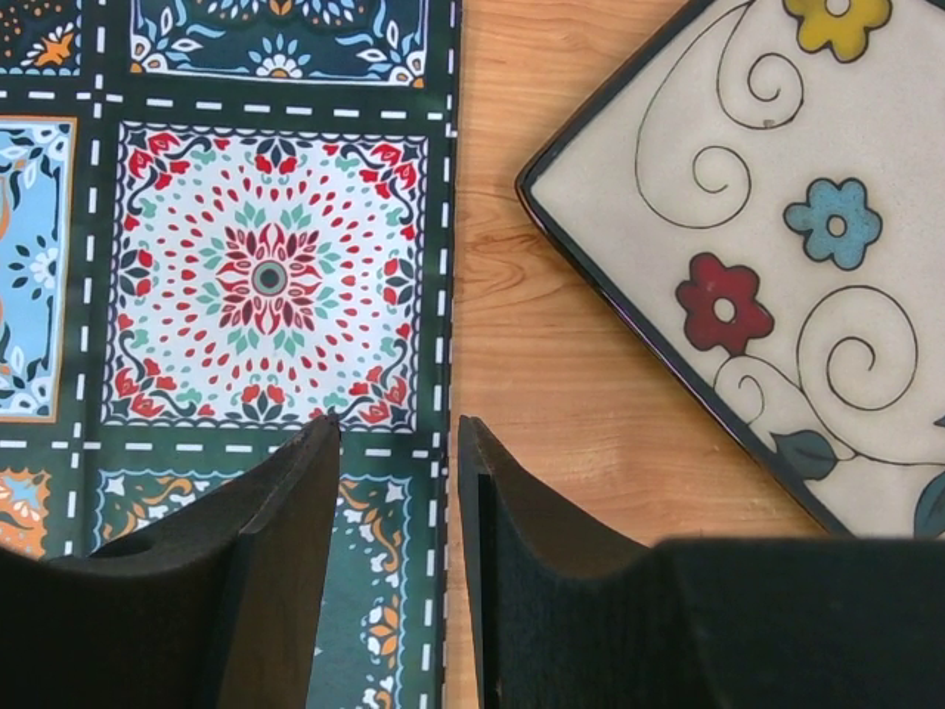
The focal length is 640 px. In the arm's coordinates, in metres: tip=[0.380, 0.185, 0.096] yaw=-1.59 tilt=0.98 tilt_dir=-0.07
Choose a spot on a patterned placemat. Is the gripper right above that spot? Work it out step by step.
Patterned placemat: pixel (126, 185)
Where the gripper would land: (389, 430)
Error right in the image ≈ -0.092 m
Error up in the image ≈ 0.082 m
Image right, in the arm's axes = (cos(yaw), sin(yaw)) = (cos(-1.59), sin(-1.59)) = (-0.019, -1.000)
Image up, in the arm's axes = (-sin(yaw), cos(yaw)) = (1.000, -0.019)
Move = error right × image right + error up × image up = -0.092 × (-0.019, -1.000) + 0.082 × (1.000, -0.019) = (0.084, 0.090) m
Target = tip + move = (0.380, 0.185) + (0.084, 0.090) = (0.464, 0.275) m
Distance to move = √(0.084² + 0.090²) = 0.123 m
Lined up (within 0.02 m)? 0.123 ≥ 0.02, so no
